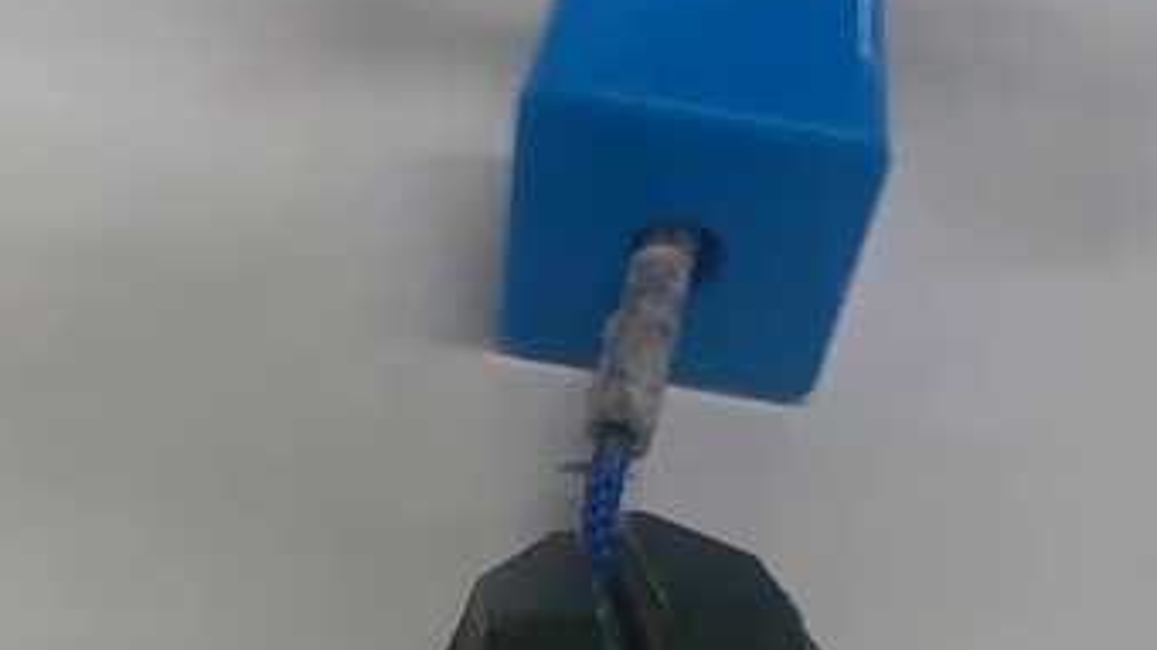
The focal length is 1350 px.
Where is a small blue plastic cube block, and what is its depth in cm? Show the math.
Location: (706, 79)
Edge pixels: (519, 130), (878, 190)
Apparent size = √((878 − 519)² + (190 − 130)²) = 364 px
True size ≈ 2.9 cm
Distance from the camera = focal length × true size ÷ apparent size = 1350 × 2.9 ÷ 364 = 10.8 cm
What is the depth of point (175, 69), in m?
0.148
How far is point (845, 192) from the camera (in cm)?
10.6
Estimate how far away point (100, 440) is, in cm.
11.3
